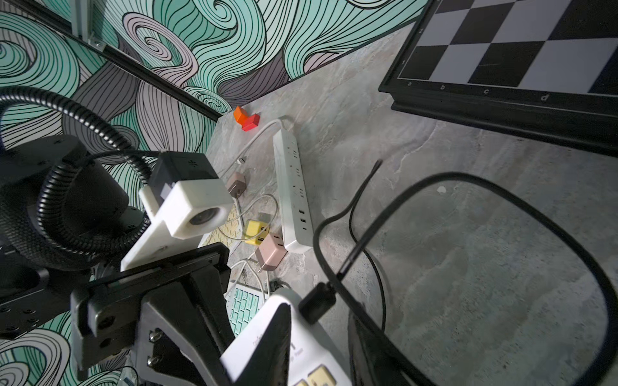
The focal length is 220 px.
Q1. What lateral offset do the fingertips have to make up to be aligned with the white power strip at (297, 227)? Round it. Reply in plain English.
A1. Probably 3 centimeters to the left.

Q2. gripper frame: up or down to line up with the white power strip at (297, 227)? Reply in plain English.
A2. It's down in the gripper's frame.

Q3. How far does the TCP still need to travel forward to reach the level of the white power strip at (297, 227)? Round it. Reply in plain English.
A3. That'd be 19 centimeters.

